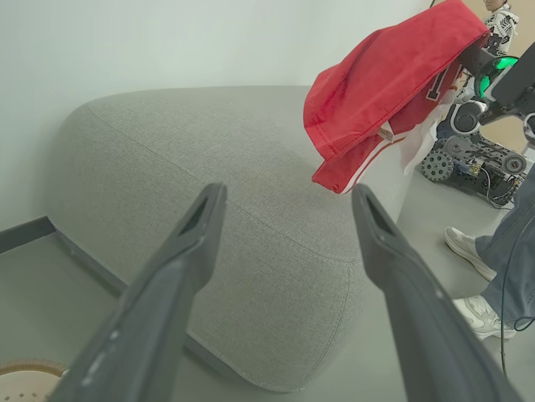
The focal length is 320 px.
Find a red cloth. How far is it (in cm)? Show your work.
Pixel: (389, 81)
Edge pixels: (315, 147), (469, 9)
Apparent size = sqrt((469 - 315)**2 + (147 - 9)**2) = 207 px
True size ~ 20.0 cm
Distance from the camera = focal length * true size / apparent size = 320 * 20.0 / 207 = 30.9 cm
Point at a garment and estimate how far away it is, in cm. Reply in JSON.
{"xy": [530, 266], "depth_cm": 79.0}
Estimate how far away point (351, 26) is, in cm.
143.3
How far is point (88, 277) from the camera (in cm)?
58.6
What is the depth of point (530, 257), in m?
0.790
